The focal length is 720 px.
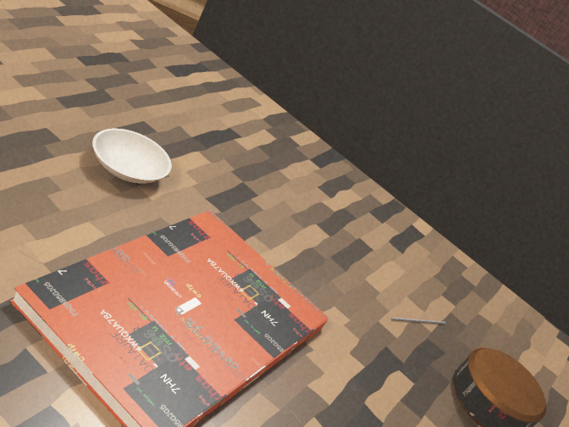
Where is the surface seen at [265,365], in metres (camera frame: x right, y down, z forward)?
(-0.016, 0.124, 0.583)

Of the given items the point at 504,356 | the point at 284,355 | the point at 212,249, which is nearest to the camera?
the point at 284,355

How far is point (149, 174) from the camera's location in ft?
2.395

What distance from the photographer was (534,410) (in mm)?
668

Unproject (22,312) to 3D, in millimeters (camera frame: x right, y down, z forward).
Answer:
(-195, 73, 528)

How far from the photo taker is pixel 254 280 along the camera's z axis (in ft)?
2.165

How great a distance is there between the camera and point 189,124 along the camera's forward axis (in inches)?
33.62

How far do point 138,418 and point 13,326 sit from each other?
11.7 centimetres

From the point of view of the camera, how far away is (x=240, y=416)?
550 millimetres

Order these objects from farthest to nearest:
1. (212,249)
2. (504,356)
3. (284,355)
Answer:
(504,356)
(212,249)
(284,355)

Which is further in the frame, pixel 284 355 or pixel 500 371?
pixel 500 371

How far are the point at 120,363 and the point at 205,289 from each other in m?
0.122

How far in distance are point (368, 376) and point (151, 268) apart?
0.220 m

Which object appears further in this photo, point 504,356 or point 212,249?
point 504,356

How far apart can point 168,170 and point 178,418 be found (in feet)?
0.964

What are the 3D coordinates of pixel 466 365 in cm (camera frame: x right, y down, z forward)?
(17.2, 14.4, 68.7)

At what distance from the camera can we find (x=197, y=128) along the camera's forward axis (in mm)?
857

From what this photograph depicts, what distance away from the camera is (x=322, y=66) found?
1225 mm

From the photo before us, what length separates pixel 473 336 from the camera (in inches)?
30.80

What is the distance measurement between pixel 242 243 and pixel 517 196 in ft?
1.884

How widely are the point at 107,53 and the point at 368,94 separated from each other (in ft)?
1.535

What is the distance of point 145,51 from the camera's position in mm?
950
